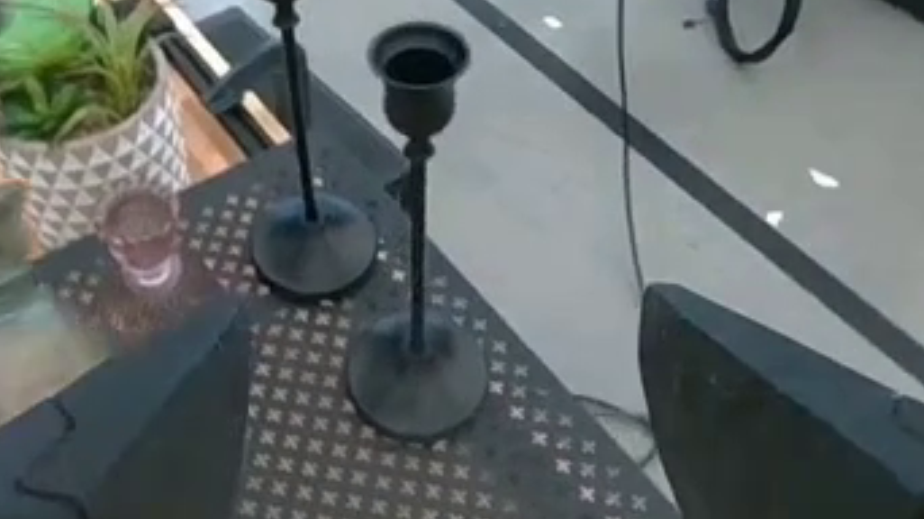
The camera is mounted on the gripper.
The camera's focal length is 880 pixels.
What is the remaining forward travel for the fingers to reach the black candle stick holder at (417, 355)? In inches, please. Approx. 10.5 in.
